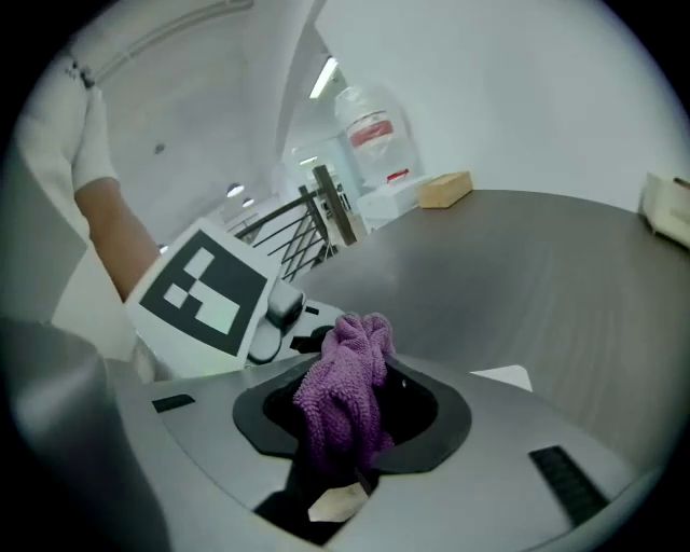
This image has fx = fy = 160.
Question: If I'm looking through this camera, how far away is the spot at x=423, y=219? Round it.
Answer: Approx. 0.48m

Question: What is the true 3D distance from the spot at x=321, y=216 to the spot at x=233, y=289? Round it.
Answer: Approx. 2.08m

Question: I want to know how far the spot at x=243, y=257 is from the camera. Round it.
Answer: Approx. 0.09m

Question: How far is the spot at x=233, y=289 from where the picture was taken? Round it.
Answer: Approx. 0.07m

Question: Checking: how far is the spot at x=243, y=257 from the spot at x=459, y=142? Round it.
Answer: Approx. 0.80m

